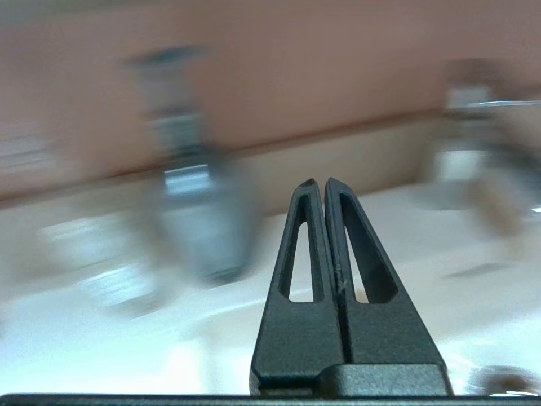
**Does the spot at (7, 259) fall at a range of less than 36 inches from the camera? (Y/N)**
Y

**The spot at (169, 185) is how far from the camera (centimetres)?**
29.6 centimetres

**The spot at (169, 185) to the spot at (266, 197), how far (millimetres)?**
142 millimetres

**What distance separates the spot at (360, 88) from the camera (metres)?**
0.356 metres

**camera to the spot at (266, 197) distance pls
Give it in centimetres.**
41.5 centimetres

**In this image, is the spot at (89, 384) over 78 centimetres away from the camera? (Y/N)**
N

